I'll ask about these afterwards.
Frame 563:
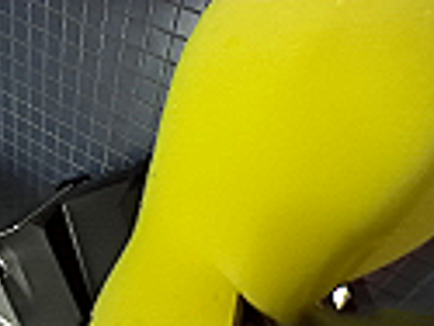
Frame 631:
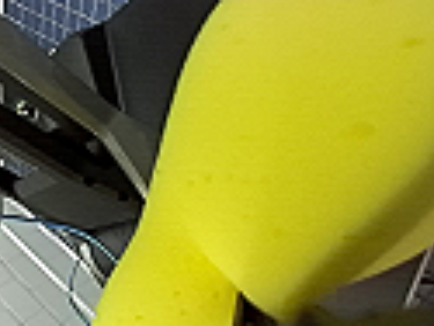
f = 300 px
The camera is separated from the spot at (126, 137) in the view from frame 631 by 25 centimetres.
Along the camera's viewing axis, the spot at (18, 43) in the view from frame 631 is 21 centimetres out.
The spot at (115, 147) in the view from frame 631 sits 24 centimetres from the camera.
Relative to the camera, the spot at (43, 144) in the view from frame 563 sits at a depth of 84 centimetres.
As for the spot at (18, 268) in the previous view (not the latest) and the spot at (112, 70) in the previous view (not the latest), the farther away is the spot at (112, 70) in the previous view (not the latest).
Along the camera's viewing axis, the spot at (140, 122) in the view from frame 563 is 68 centimetres out.
